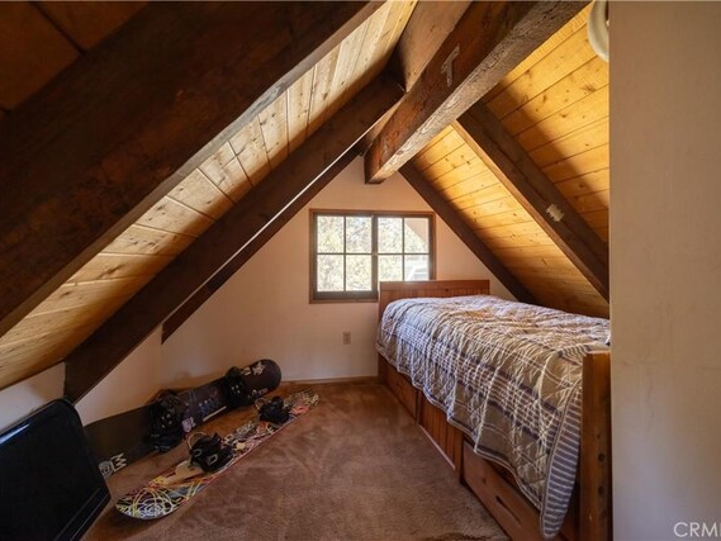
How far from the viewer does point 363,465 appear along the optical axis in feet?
6.44

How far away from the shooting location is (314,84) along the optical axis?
46.2 inches

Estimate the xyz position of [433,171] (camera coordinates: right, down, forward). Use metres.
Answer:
(0.68, -0.92, 3.15)

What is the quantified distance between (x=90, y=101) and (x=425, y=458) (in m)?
2.21

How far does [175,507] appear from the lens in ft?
5.21

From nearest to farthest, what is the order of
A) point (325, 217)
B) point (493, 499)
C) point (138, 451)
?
point (493, 499)
point (138, 451)
point (325, 217)

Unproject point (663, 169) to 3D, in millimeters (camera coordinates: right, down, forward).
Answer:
(553, -186, 635)

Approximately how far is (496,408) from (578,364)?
1.27ft

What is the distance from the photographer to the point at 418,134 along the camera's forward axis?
5.94ft

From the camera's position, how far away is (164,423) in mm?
2113

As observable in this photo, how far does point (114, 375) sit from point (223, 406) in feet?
2.79

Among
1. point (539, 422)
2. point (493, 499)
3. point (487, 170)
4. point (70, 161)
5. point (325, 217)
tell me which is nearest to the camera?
point (70, 161)

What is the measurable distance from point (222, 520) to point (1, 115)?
170 centimetres

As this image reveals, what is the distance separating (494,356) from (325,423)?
1.48m

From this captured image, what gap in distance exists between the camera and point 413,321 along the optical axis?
8.32ft

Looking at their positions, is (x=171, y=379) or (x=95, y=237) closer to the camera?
(x=95, y=237)

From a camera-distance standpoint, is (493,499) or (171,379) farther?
(171,379)

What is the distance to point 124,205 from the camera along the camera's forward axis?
616 mm

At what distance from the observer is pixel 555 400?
1.12 metres

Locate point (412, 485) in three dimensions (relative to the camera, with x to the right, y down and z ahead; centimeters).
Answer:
(27, 113, 178)

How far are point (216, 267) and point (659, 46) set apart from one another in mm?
1697

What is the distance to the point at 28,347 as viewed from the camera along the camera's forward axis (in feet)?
3.71

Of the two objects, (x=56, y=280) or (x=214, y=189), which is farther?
(x=214, y=189)
